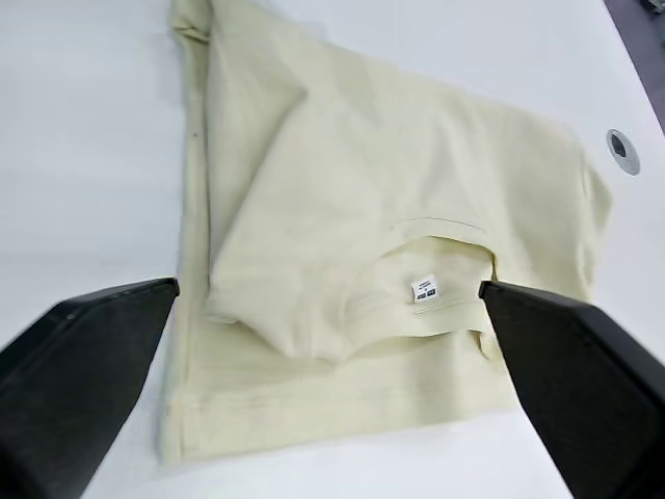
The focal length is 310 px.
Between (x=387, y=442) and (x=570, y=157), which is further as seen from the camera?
(x=570, y=157)

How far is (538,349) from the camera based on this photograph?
0.072m

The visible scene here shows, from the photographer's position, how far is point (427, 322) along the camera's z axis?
196mm

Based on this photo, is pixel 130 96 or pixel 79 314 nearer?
pixel 79 314

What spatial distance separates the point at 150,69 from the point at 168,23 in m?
0.039

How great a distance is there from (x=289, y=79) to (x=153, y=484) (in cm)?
22.3

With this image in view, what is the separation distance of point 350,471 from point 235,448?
0.064 metres

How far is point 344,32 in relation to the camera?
0.801ft

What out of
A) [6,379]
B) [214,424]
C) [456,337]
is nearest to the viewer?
[6,379]

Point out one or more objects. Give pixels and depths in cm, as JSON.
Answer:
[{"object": "small white label", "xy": [423, 289], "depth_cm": 20.3}]

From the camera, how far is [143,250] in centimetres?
15.6

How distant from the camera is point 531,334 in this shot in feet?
0.244

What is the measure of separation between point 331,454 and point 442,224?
15.7 cm

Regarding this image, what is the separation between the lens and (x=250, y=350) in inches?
6.34

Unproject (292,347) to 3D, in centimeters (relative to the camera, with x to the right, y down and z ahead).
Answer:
(-1.9, 4.0, 15.7)

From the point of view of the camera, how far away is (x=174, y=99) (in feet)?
0.600

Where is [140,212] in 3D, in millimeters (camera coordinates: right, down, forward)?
(-96, -28, 160)

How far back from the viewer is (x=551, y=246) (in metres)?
0.253
